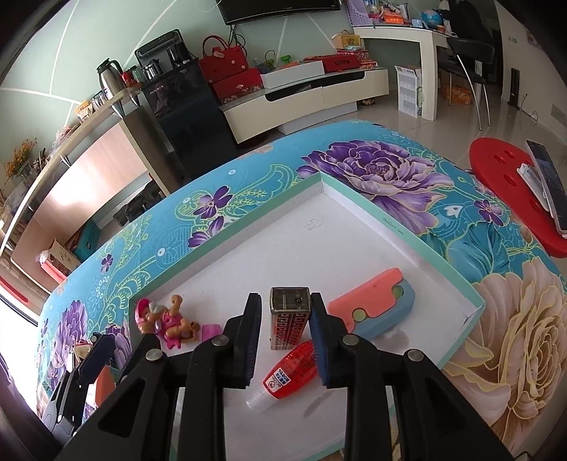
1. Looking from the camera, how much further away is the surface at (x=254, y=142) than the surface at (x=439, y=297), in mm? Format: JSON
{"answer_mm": 1169}
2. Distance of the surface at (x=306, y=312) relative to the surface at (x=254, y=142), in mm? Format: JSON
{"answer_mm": 1418}
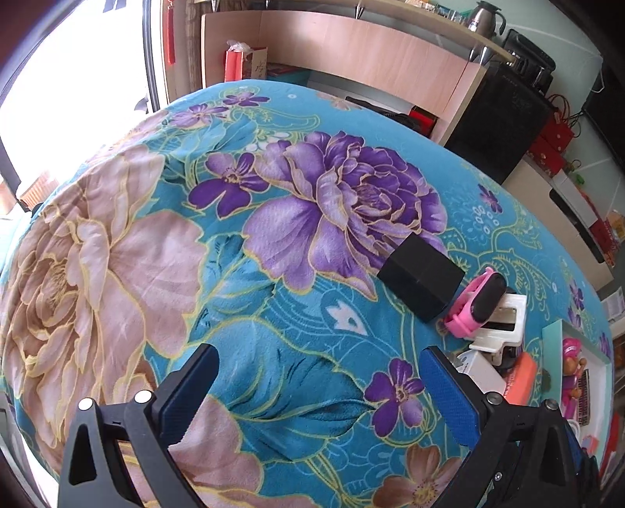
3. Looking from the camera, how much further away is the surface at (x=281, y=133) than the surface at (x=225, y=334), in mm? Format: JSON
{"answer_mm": 101}
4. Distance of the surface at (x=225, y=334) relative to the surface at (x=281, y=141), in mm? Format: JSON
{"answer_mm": 197}
